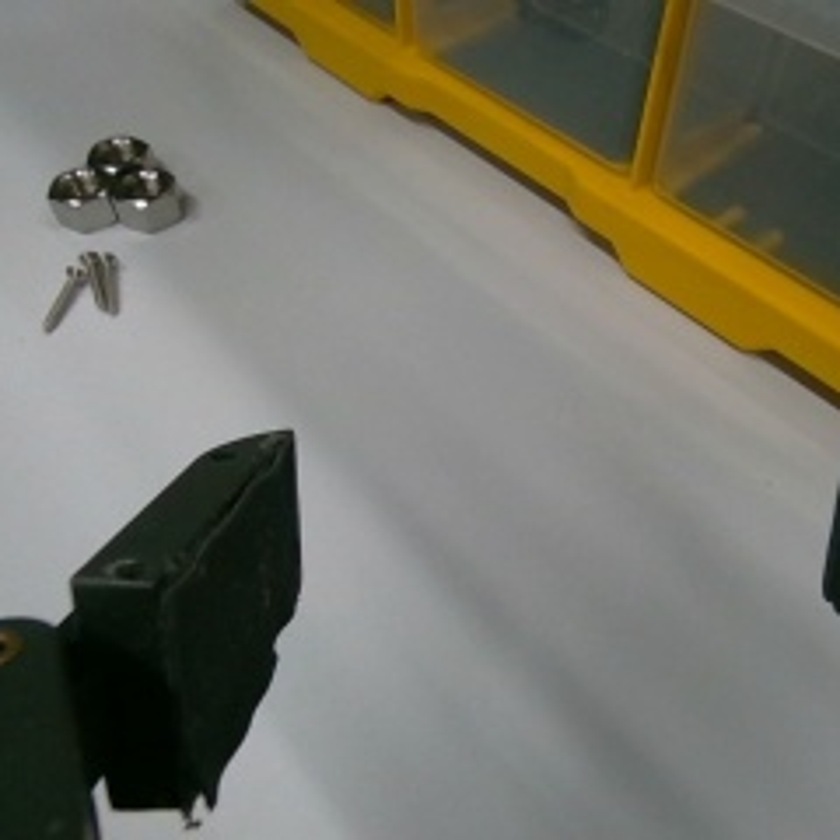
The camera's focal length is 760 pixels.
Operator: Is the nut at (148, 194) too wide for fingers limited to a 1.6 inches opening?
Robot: No.
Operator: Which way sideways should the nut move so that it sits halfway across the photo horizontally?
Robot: right
